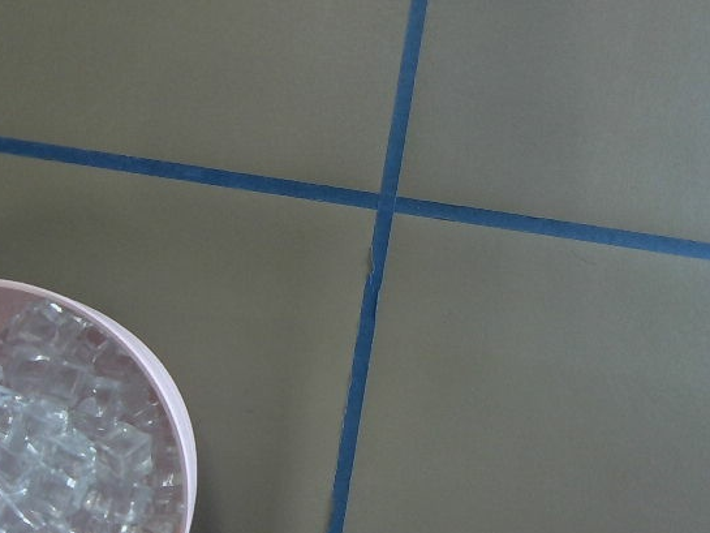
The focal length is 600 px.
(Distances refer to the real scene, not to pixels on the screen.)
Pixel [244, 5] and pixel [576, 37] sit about 205mm from each other.
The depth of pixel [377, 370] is 367mm.
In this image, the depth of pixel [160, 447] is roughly 313mm.
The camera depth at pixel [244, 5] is 378mm.
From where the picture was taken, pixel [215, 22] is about 378mm away.
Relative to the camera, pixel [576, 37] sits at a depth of 370mm.
